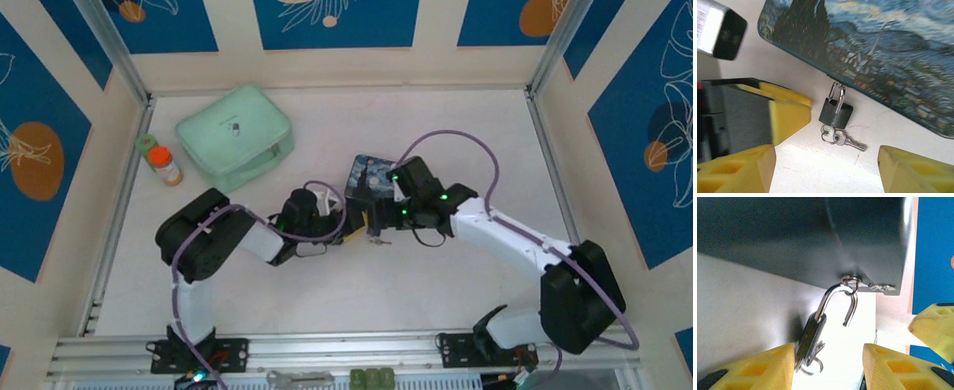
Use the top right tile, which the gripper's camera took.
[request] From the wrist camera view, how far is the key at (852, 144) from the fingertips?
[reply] about 98 millimetres
